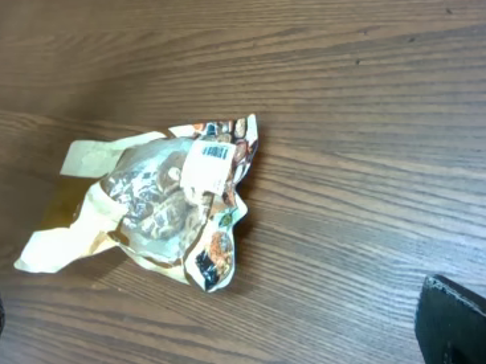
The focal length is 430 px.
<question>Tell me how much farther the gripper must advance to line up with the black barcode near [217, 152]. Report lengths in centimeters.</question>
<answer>26.0 cm.</answer>
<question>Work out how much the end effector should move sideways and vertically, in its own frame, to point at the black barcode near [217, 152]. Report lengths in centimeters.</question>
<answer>0.8 cm to the right; 9.3 cm down.</answer>
